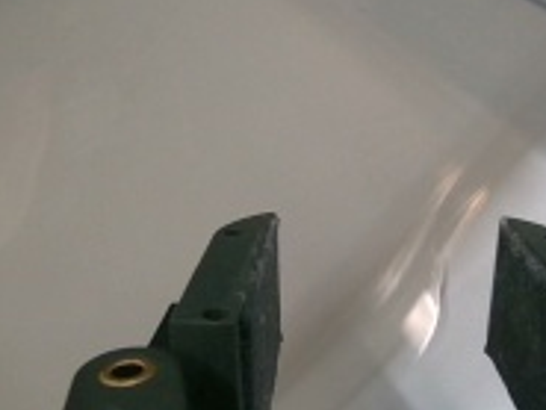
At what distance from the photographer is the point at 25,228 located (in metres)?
0.20

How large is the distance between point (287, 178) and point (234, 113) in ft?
0.12

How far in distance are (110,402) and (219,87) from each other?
163mm

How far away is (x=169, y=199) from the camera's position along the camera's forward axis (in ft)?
0.63

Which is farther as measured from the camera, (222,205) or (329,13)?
(329,13)

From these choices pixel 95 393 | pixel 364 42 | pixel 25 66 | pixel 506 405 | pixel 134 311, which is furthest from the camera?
pixel 25 66

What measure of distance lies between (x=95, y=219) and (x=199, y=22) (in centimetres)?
9.0

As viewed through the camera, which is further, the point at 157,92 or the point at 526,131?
the point at 157,92

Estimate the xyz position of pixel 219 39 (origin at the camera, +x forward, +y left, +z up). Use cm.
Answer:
(23.4, 1.8, 5.8)

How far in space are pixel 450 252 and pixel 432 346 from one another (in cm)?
2.5

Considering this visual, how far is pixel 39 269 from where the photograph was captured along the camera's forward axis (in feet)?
0.62

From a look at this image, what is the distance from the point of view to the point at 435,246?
0.16 meters

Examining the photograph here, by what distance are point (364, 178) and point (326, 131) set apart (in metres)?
0.02

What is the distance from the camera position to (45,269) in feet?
0.62

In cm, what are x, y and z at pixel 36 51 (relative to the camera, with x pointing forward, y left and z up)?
(26.1, 9.0, 5.9)

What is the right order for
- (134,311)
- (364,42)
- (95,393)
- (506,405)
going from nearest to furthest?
(95,393) → (506,405) → (134,311) → (364,42)

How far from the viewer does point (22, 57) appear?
0.26 meters

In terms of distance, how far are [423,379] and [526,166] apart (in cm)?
6.5

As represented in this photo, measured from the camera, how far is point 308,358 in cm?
14.6

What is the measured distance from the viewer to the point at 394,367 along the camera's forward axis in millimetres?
140

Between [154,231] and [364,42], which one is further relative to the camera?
[364,42]

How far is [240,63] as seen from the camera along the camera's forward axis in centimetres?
22.3

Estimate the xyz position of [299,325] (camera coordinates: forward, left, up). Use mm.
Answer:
(152, -7, -29)
